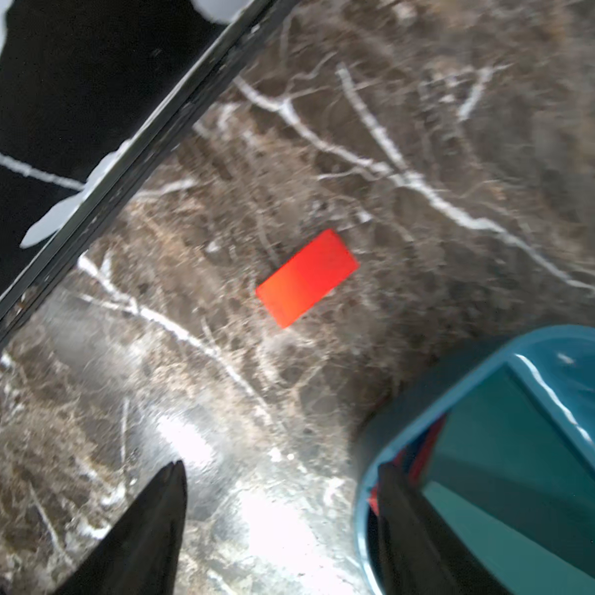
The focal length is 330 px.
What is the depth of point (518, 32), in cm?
22.8
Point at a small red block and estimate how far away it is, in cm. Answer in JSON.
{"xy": [306, 277], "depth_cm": 19.9}
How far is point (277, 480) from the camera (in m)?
0.225
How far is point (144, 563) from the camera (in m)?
0.069
